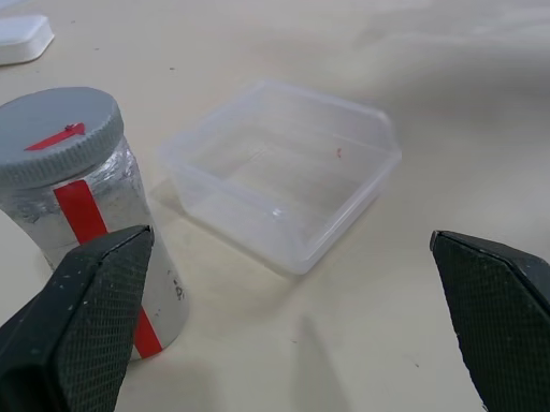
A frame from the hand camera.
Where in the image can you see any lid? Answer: (42, 137)
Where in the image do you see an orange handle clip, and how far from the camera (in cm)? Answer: I can't see the orange handle clip here.
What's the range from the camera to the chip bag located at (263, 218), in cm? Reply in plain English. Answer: I don't see a chip bag.
